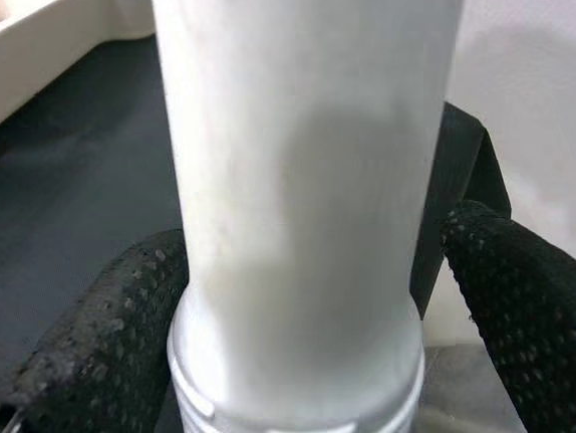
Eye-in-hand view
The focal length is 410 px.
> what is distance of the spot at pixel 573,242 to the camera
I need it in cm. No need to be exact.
37
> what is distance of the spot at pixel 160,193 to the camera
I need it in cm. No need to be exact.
17
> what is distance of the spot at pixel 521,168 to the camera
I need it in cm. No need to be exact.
35
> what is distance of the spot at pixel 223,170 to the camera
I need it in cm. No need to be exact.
5
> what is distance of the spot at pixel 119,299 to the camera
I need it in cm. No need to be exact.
7
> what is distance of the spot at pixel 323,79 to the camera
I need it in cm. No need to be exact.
4
